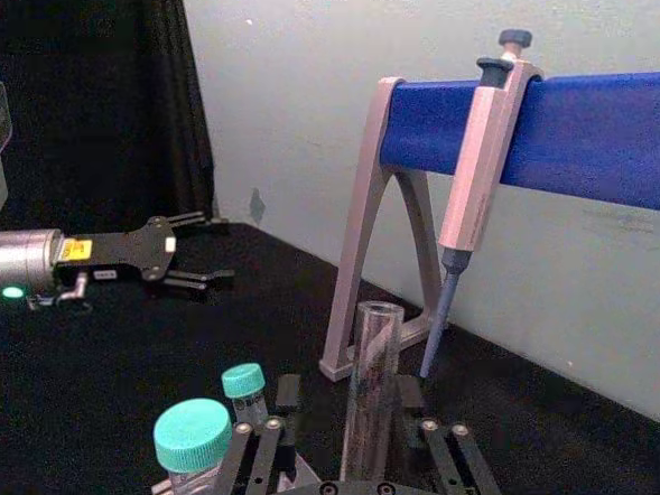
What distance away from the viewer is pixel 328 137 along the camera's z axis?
638 millimetres

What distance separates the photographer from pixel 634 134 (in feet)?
0.75

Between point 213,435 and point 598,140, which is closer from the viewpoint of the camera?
point 213,435

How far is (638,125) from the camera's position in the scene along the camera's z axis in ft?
0.74

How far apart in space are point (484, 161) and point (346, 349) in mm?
228

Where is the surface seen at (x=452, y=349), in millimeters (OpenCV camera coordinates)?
(128, 108, 463)

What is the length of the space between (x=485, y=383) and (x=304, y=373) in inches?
6.81

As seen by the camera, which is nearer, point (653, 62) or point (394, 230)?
point (653, 62)

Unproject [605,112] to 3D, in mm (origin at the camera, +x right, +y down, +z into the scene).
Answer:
(150, -73, 239)

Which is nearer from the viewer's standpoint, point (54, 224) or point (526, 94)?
point (526, 94)

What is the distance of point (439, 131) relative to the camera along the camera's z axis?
12.92 inches

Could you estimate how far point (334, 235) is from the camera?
68.4 cm

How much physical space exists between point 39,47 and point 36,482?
2.665 ft

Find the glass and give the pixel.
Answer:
[374, 375]

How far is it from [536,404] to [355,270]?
0.638 feet

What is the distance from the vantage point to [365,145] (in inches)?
15.07

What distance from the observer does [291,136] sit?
715 mm

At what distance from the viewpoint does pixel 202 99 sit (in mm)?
965
